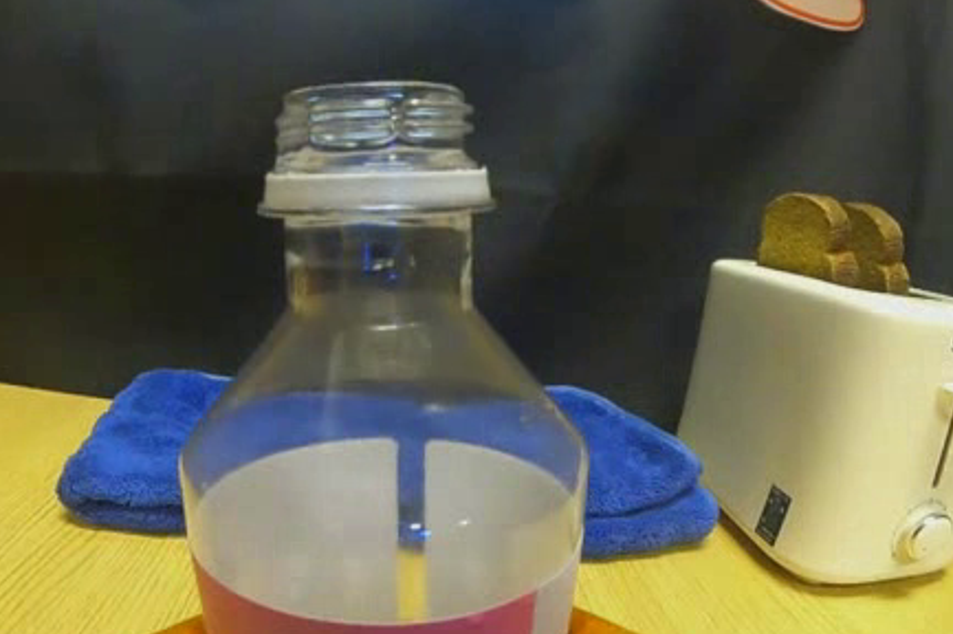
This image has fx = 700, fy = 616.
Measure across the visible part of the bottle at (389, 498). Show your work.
Physical size ~ 5.6 cm
Edge pixels: (185, 498), (582, 498)
Size in the image = 582 - 185 = 397 px
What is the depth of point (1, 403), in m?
0.43
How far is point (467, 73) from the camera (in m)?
0.42
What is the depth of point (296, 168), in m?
0.10
